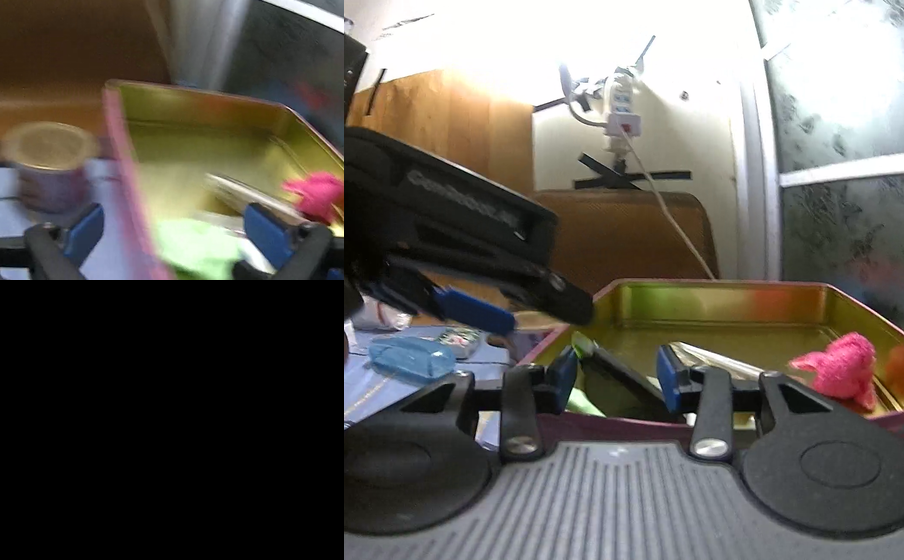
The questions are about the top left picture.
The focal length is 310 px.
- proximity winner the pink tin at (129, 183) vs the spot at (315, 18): the pink tin at (129, 183)
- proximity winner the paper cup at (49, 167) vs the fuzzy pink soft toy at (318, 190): the paper cup
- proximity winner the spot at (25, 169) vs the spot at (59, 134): the spot at (25, 169)
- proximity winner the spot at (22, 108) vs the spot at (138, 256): the spot at (138, 256)
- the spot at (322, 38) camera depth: 0.477 meters
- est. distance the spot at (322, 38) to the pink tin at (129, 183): 0.428 meters
